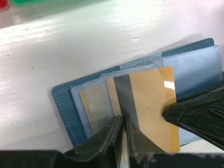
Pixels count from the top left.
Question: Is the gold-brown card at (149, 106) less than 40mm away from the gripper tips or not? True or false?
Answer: true

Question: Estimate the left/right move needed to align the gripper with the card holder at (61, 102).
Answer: left by 4.6cm

